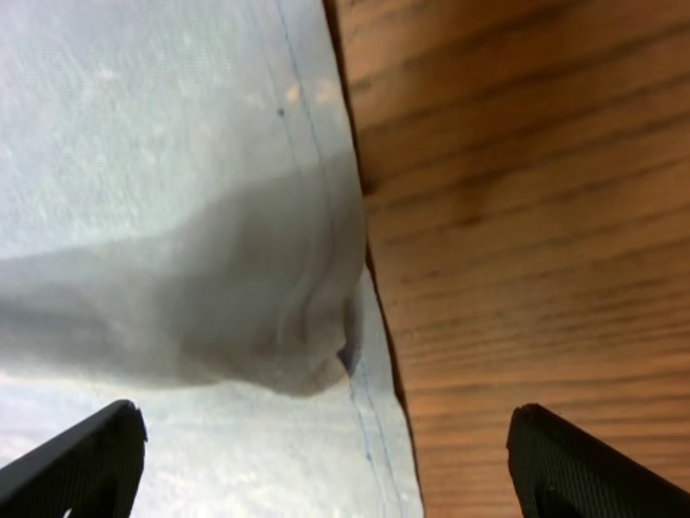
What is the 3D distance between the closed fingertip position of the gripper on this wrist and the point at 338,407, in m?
0.070

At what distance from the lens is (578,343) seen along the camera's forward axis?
13.6 centimetres

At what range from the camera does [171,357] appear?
162mm

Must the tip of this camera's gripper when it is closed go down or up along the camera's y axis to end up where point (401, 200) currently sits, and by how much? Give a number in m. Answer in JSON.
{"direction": "up", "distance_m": 0.050}

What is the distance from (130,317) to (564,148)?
140 millimetres

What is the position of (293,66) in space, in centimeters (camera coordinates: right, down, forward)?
(-1.2, -4.5, 10.9)

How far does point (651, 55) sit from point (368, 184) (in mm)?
66

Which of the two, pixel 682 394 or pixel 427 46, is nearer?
pixel 427 46

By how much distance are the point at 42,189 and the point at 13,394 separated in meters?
0.103

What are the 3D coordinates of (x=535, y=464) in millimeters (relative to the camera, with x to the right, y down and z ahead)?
(34, 37, 85)

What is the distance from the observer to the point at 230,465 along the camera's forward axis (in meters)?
0.188

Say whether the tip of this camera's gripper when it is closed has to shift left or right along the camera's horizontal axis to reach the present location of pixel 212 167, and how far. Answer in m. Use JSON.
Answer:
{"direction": "left", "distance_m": 0.032}

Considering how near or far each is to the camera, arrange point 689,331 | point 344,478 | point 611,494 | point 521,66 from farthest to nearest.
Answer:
point 344,478 → point 689,331 → point 521,66 → point 611,494

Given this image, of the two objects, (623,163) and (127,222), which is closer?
(623,163)

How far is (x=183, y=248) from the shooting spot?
5.45 inches

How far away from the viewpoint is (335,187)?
4.83 inches

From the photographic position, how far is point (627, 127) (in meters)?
0.106

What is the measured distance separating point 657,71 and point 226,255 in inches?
4.52

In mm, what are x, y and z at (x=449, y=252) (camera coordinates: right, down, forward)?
(28, -2, 128)

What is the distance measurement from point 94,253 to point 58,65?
5.6 centimetres

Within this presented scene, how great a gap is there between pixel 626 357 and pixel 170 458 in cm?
17.2

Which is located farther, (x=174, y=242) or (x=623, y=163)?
(x=174, y=242)

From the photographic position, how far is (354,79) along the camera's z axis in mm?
109

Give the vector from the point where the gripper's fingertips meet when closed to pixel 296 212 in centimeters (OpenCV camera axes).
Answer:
(-0.9, -4.7, 3.3)

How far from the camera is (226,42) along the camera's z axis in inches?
4.26

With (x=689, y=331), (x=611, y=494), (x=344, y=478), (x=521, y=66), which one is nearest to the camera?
(x=611, y=494)

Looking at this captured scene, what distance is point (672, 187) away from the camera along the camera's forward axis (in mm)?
112
